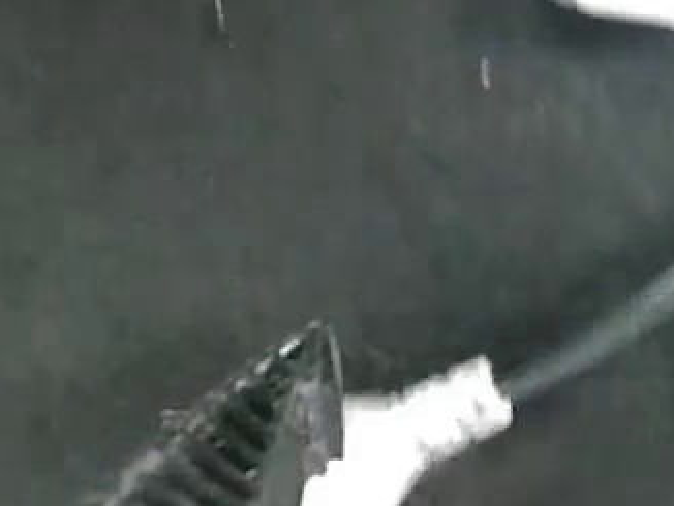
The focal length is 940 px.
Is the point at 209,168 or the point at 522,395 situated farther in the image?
the point at 522,395

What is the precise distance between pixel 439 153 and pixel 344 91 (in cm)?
1.7

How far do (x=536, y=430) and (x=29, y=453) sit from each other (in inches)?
3.20

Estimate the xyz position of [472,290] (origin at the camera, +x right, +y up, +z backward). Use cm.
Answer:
(2.1, -0.6, -14.6)

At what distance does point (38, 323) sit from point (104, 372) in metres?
0.012

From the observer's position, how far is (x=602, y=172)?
139 millimetres

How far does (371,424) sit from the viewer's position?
5.86 inches

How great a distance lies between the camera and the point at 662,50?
13.2cm

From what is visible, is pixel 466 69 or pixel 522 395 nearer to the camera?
pixel 466 69

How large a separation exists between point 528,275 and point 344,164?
1.37 inches

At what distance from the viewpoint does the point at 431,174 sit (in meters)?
0.137

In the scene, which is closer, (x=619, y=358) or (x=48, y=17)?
(x=48, y=17)

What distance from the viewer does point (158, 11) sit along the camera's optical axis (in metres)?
0.125

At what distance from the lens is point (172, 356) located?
0.146 meters

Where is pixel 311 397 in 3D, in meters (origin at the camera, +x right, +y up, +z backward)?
(-0.003, -0.018, -0.116)

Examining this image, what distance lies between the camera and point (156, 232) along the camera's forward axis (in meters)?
0.137

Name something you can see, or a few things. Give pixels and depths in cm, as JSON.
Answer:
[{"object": "white plug", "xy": [389, 451], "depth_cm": 14.8}]

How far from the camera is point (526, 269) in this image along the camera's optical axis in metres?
0.145
